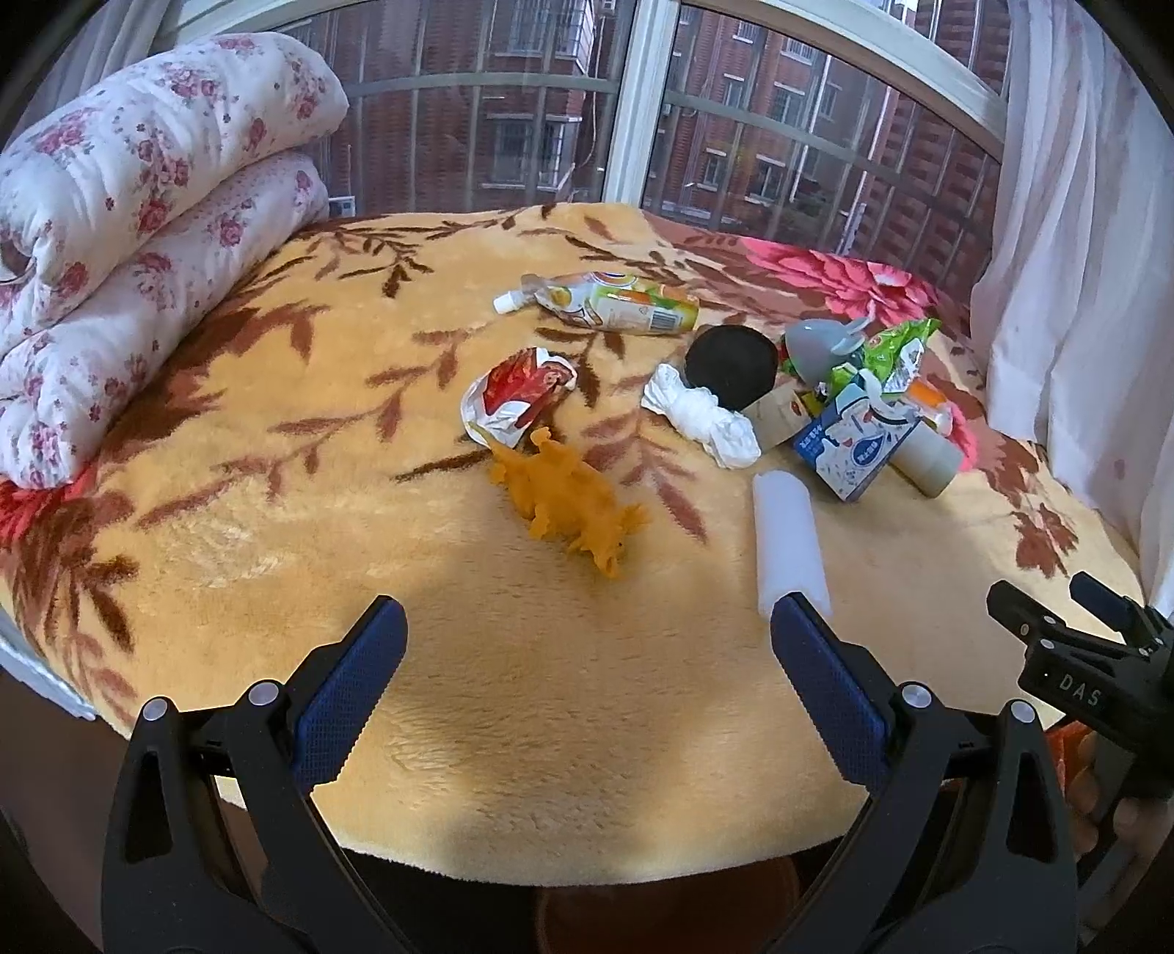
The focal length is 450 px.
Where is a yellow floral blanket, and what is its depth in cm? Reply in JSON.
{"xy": [514, 696], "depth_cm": 15.5}
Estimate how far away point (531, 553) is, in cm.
20.5
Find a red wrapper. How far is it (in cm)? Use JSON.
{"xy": [517, 396], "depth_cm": 25.5}
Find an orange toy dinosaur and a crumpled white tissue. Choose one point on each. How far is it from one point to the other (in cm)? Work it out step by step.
Orange toy dinosaur: at (569, 502), depth ≈ 19.4 cm
Crumpled white tissue: at (701, 414), depth ≈ 28.6 cm
Offset in the image plane ≈ 9.6 cm
Depth offset = 28.6 - 19.4 = 9.2 cm
Straight-line distance = √(offset in the image plane² + depth offset²) = √(9.6² + 9.2²) = 13.3 cm
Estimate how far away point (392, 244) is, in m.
0.445
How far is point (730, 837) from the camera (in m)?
0.129
